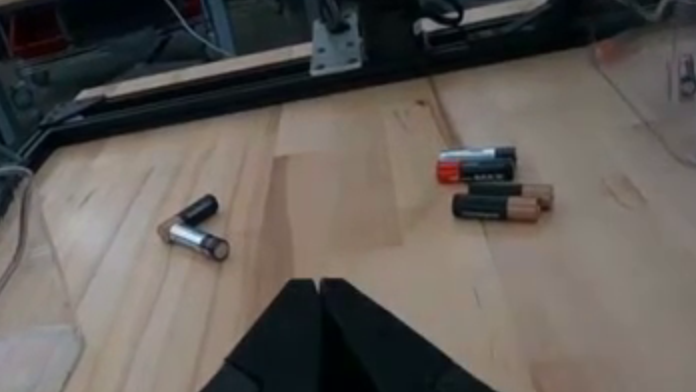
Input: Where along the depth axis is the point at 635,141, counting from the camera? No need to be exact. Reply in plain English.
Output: Close to 0.46 meters.
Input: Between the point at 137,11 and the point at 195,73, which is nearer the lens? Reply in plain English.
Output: I'd say the point at 195,73.
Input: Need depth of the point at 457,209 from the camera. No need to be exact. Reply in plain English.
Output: 0.41 meters or so.
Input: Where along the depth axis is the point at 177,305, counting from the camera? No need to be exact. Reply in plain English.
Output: Maybe 0.39 meters.
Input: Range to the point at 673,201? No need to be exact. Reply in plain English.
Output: Roughly 0.40 meters.
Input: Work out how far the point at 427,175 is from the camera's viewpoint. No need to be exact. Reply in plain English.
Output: Looks like 0.47 meters.
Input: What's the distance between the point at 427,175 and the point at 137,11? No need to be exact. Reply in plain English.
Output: I'd say 3.02 meters.
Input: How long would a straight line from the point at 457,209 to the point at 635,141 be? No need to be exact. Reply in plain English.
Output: Looks like 0.14 meters.
